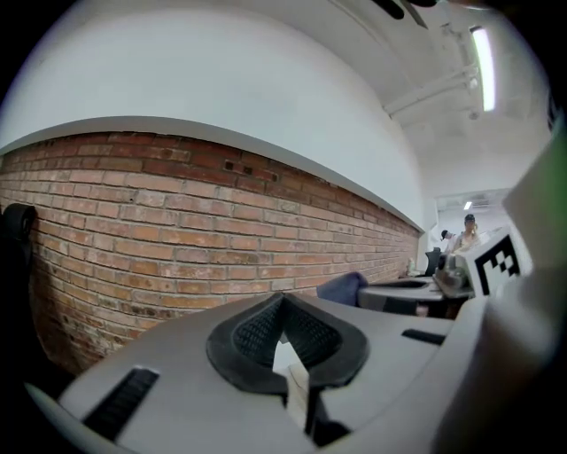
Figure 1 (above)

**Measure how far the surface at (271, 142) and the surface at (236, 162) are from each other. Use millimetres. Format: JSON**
{"result_mm": 172}

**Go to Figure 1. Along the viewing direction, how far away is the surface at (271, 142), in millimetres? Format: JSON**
{"result_mm": 407}

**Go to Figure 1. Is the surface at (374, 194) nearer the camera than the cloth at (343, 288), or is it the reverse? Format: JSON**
{"result": "cloth at (343, 288)"}

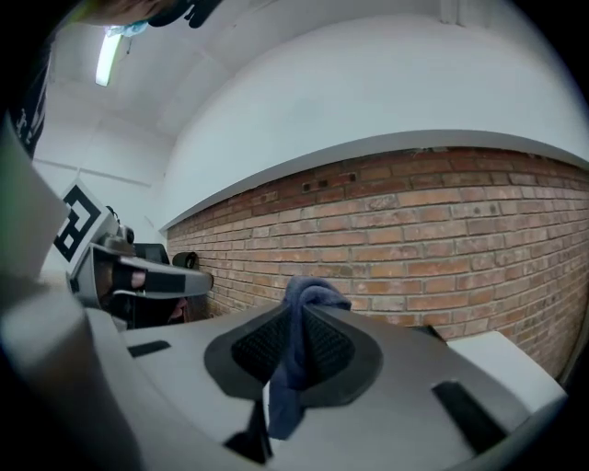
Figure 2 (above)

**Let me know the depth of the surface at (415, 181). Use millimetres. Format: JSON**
{"result_mm": 380}

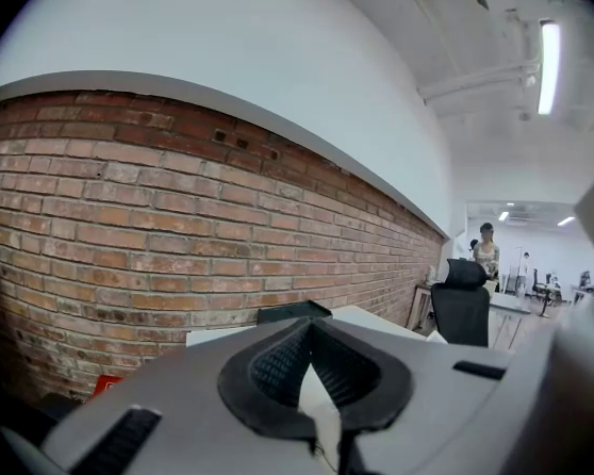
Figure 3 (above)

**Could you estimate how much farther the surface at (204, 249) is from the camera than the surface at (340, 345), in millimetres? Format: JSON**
{"result_mm": 390}

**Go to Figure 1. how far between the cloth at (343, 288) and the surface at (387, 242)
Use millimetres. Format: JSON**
{"result_mm": 1300}

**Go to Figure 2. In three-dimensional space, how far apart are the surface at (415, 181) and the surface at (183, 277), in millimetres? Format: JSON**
{"result_mm": 632}

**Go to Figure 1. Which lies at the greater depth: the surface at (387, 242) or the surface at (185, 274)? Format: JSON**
{"result": "surface at (387, 242)"}

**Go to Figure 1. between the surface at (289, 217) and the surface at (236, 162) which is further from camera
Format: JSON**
{"result": "surface at (289, 217)"}

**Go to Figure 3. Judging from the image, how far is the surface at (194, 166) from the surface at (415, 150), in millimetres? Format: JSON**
{"result_mm": 1359}

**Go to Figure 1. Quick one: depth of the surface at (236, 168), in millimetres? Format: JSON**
{"result_mm": 491}

